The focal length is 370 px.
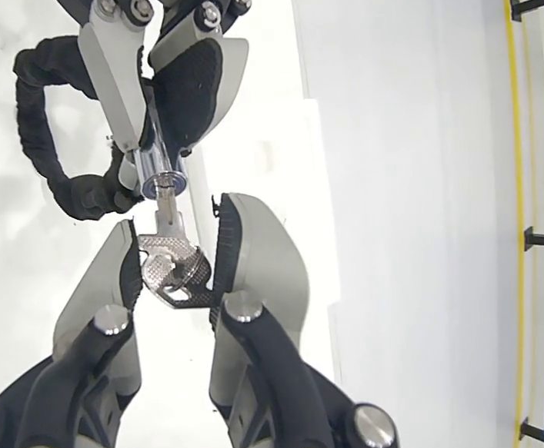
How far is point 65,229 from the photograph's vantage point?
36.7 cm

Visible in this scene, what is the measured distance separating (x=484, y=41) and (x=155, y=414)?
257.6 cm

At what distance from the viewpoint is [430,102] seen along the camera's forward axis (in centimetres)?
193.0

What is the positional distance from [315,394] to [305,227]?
0.483m

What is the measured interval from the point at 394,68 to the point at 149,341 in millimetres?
1675

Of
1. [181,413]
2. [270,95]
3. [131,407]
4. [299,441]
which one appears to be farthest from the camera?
[270,95]

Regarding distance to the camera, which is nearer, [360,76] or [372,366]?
[360,76]

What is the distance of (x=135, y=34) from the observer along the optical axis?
0.426 feet

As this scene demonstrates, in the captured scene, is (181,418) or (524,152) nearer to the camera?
(181,418)

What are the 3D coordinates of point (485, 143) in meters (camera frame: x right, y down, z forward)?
(1.187, -0.461, 2.318)

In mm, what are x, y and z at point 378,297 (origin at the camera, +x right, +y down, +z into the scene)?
(459, 322, 1760)

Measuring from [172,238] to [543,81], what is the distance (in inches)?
121.87

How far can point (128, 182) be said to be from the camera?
16.4 centimetres

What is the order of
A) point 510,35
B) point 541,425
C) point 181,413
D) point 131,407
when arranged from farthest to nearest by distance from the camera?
point 541,425 > point 510,35 > point 181,413 > point 131,407

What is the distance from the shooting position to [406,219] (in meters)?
1.856

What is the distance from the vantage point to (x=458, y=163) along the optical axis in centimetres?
214.0

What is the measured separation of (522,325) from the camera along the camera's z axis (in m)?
2.879

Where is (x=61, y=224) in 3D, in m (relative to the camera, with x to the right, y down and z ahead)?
(-0.229, -0.001, 0.363)

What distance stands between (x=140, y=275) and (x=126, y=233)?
0.013m

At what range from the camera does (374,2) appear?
1617 mm

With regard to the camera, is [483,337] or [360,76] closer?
[360,76]

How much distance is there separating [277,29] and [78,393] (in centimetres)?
56.8

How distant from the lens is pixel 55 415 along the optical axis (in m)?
0.059
